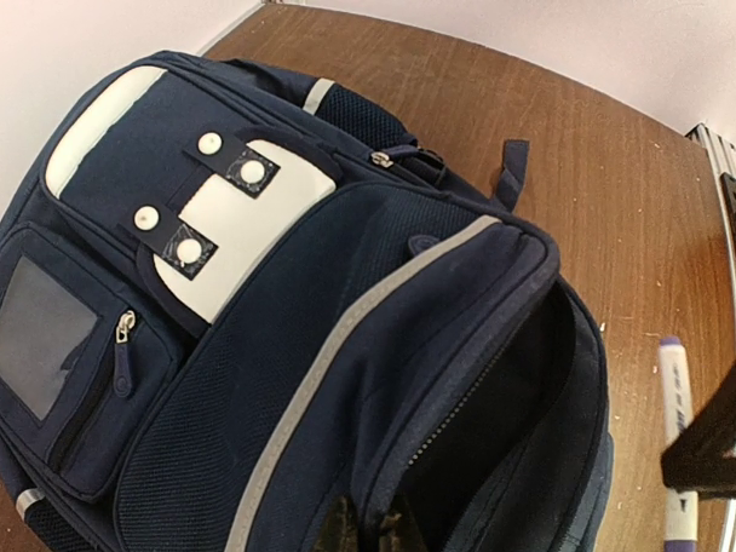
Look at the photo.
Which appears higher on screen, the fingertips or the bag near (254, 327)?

The bag near (254, 327)

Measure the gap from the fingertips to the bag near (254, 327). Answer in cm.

Approx. 12.6 centimetres

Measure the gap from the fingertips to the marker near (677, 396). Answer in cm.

Approx. 13.5 centimetres

